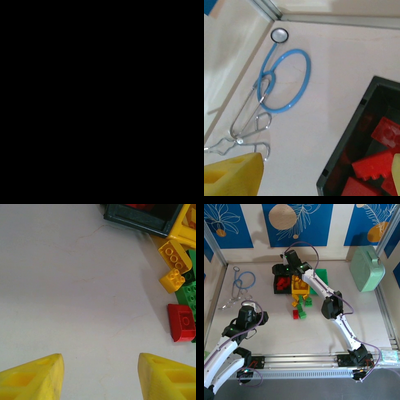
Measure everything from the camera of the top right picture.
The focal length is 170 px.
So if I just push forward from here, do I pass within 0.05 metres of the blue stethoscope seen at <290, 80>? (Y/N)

N

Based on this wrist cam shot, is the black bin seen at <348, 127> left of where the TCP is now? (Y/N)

N

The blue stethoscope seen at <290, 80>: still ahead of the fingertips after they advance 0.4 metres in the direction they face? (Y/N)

N

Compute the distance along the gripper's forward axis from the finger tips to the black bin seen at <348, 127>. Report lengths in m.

0.087 metres

